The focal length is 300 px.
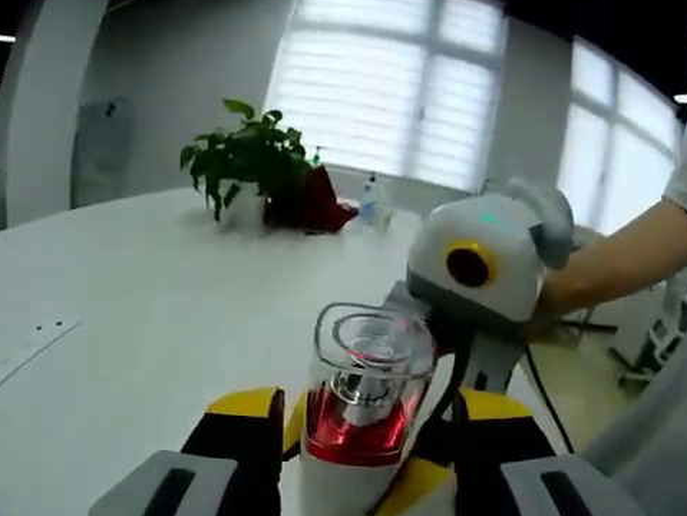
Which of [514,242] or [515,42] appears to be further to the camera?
[515,42]

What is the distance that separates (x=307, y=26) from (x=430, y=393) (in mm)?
2689

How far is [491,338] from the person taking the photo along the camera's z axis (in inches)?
6.17

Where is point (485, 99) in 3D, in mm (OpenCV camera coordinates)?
(1111, -1276, 2010)

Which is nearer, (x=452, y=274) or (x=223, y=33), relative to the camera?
(x=452, y=274)

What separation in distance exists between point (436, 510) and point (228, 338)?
0.286 m

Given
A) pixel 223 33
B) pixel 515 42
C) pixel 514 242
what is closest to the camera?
pixel 514 242

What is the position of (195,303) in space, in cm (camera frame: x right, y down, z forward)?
(-21.3, 6.4, 39.9)

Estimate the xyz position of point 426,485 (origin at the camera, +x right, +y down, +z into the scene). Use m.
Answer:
(0.035, 0.104, 0.107)

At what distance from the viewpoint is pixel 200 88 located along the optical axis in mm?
2143

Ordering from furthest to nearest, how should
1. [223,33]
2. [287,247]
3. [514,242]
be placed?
[223,33] → [287,247] → [514,242]

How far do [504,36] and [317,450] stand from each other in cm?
287.4

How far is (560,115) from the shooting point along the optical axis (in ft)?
6.232

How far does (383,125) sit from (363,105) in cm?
22.6

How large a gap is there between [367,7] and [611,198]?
2.805 meters

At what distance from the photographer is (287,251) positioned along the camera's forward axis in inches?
27.20

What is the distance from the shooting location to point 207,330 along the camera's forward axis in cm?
34.5

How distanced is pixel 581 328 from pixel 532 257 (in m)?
2.977

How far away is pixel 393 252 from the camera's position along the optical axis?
32.83 inches

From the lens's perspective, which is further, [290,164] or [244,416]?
[290,164]

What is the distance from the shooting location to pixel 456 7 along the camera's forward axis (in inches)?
70.19

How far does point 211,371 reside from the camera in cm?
27.8

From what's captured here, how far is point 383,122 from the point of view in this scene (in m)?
2.173
